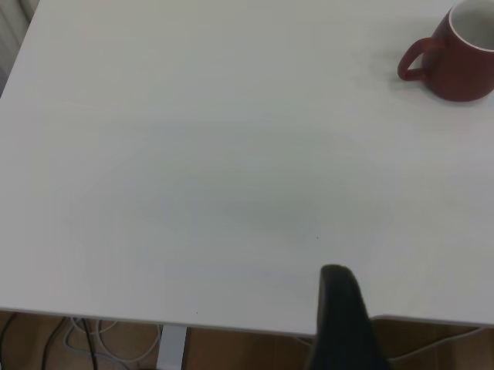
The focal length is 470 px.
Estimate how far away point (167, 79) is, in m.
0.584
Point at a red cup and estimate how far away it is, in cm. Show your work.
Location: (457, 69)
Opposite edges: (445, 16), (445, 99)
Size in the image = 99 - 16 = 83 px
Physical size ≈ 9.6 cm
Depth = focal length · physical size / size in the image = 470 · 9.6 / 83 = 54.4 cm
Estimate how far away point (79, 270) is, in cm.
48.2
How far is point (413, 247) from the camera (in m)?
0.490
